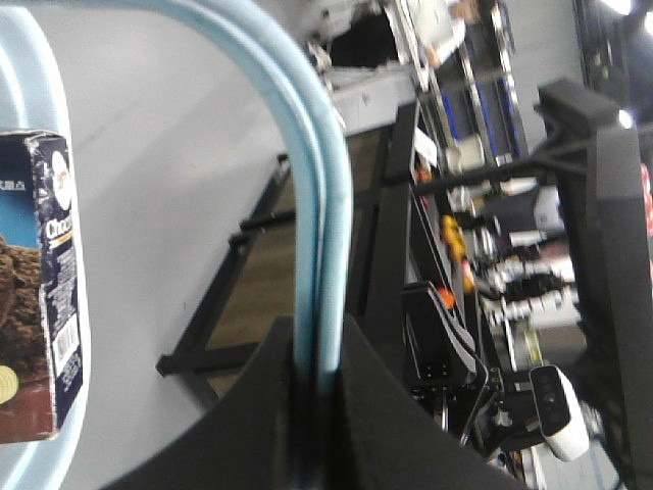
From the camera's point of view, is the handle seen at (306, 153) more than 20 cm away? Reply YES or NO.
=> NO.
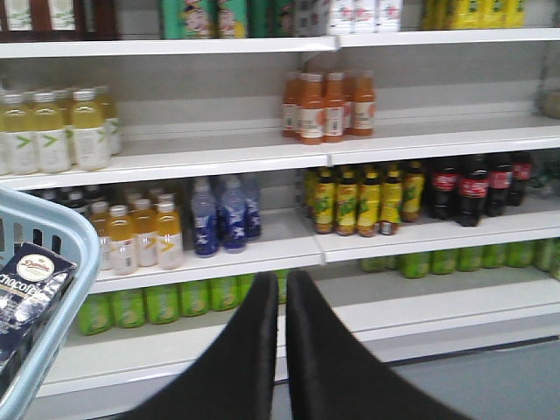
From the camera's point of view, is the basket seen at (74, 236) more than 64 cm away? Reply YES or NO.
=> NO.
